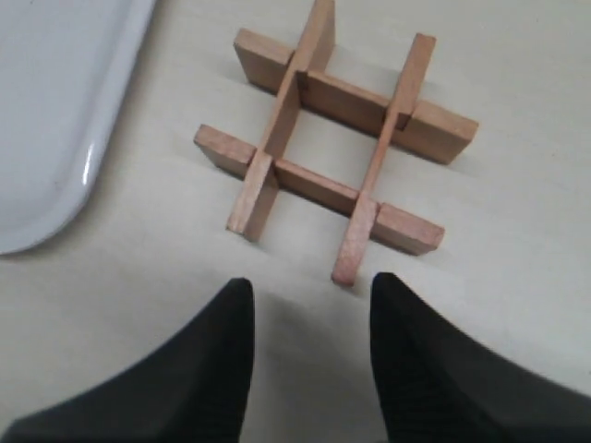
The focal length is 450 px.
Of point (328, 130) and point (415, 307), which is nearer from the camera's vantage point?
point (415, 307)

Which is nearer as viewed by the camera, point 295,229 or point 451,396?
point 451,396

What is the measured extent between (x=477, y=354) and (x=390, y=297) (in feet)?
0.087

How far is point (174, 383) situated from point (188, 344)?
1.4cm

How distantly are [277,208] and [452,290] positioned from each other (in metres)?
0.061

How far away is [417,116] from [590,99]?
6.6 centimetres

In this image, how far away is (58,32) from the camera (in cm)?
16.9

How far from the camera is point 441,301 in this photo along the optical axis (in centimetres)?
14.2

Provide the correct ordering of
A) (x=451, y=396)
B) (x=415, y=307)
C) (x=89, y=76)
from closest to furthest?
(x=451, y=396) → (x=415, y=307) → (x=89, y=76)

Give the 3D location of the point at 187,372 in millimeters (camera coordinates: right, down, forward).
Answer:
(-17, 27, 72)

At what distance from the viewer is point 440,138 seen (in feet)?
0.441

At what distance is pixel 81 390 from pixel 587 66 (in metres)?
0.196

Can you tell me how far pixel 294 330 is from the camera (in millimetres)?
144

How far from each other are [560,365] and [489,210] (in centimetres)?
5.0

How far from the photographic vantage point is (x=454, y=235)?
0.477 feet

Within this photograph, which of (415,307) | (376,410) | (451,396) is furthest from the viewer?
(376,410)

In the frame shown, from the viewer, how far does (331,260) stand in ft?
0.482

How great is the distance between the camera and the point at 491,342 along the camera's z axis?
13.8cm

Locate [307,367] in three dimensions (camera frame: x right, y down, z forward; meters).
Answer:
(0.004, 0.051, 0.141)

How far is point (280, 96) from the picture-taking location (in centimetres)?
13.2

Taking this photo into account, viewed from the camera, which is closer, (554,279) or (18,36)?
(554,279)

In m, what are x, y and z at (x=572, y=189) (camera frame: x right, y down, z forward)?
(0.088, -0.004, 0.145)

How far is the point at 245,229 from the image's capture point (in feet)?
0.416
